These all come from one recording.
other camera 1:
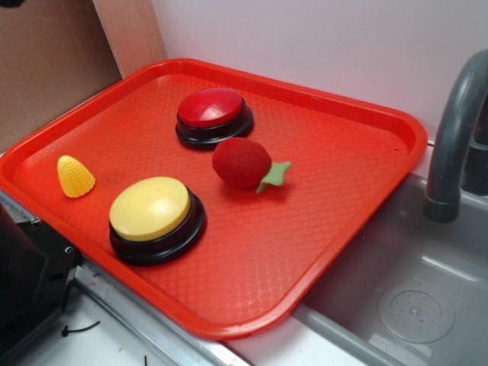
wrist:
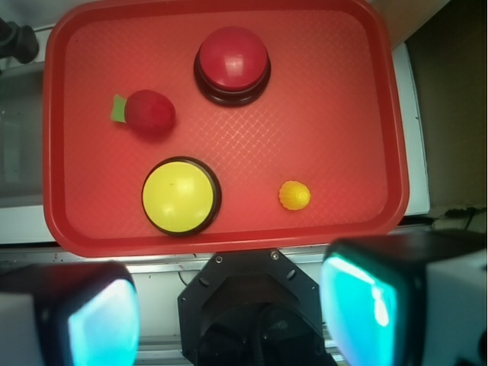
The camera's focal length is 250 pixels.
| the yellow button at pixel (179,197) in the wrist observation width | 70 millimeters. |
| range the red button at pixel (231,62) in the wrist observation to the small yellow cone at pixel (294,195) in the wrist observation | 146 millimeters. |
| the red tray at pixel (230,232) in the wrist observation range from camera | 274 millimeters. |
